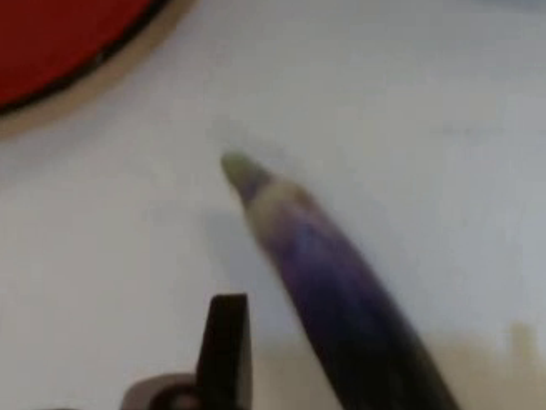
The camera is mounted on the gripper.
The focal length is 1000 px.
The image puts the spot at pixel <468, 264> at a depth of 0.348 m.
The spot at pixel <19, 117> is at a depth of 0.389 m.
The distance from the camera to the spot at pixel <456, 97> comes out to 0.356 m.
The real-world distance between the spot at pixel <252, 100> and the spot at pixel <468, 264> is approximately 0.098 m.
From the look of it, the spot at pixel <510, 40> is 0.354 m from the camera.
